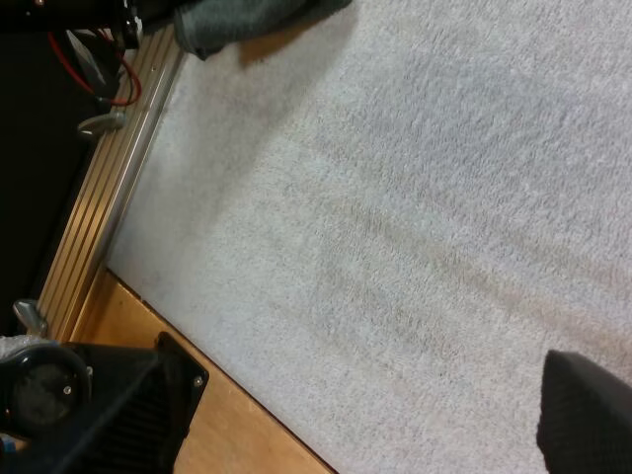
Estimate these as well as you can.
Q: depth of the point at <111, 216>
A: About 26.0 in.
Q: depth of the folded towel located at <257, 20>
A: About 18.2 in.
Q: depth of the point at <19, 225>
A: About 33.1 in.
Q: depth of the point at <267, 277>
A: About 17.8 in.
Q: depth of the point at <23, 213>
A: About 33.1 in.
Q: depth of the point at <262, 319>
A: About 17.5 in.
